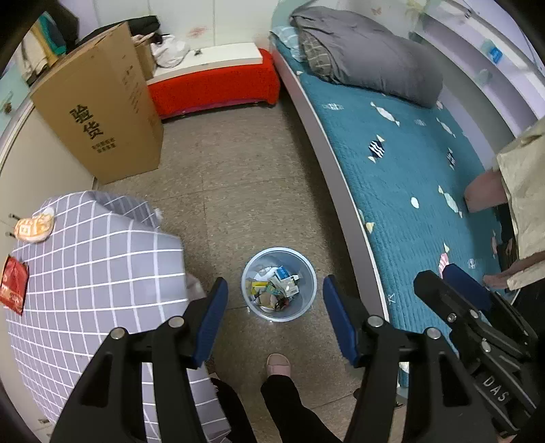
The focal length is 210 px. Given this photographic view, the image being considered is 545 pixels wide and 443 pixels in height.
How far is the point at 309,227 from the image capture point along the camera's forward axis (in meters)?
1.017

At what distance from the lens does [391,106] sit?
2.706ft

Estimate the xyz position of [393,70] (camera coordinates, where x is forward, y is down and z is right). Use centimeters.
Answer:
(68.8, -78.0, 59.3)

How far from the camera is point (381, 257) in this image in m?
0.551

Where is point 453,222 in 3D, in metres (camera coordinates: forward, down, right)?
(0.622, -0.022, 0.733)

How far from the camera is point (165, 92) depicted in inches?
35.63

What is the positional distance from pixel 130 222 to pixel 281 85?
4.709 ft

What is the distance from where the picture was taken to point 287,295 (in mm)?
810

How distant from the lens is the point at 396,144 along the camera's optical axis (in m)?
0.720

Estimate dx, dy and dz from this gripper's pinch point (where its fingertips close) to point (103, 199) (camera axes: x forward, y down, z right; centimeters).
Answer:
(17.2, -9.0, -33.0)

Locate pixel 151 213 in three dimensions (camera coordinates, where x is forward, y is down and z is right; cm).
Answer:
(48.5, -3.8, -32.4)

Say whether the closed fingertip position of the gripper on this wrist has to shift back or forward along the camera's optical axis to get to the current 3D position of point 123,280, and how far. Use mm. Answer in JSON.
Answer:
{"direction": "forward", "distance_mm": 77}

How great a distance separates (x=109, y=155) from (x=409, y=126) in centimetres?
154.5

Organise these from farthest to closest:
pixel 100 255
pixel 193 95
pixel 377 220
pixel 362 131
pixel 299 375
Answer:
pixel 193 95 → pixel 299 375 → pixel 362 131 → pixel 377 220 → pixel 100 255

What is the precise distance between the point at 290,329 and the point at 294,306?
0.590 feet

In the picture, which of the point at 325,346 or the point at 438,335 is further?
the point at 325,346

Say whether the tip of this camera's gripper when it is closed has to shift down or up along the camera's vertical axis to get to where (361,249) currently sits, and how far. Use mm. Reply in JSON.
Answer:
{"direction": "down", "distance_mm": 35}

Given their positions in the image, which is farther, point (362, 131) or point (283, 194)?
point (283, 194)

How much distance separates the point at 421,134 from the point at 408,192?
45.4 cm

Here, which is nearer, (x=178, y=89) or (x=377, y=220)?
(x=377, y=220)

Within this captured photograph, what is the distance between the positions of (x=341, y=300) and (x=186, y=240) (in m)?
0.956

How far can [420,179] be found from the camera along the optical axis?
0.669 meters

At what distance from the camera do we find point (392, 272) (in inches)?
20.87

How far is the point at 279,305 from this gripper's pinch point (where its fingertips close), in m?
0.740

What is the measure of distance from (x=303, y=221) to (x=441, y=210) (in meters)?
0.649

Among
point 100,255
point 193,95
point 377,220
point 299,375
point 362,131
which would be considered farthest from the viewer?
point 193,95

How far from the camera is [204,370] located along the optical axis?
19.2cm
